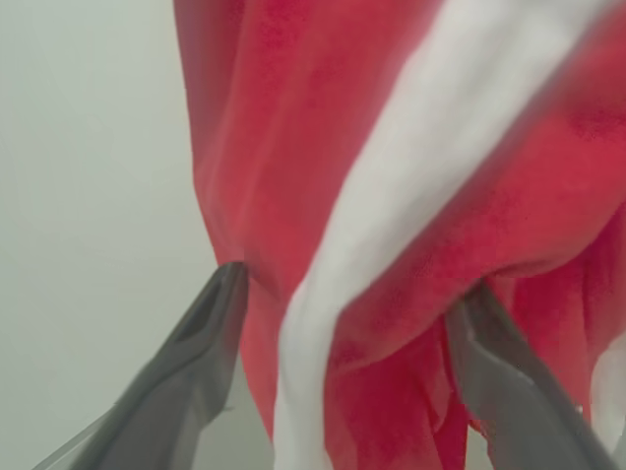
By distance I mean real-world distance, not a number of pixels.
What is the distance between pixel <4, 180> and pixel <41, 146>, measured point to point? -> 50 millimetres.
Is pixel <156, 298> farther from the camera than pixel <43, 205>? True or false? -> True.
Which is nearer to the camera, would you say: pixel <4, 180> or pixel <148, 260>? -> Pixel <4, 180>.
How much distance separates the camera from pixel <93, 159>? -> 559 millimetres.
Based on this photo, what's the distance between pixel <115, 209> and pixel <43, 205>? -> 93 millimetres.
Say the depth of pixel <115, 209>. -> 609 millimetres.
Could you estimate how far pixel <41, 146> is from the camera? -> 508 millimetres.
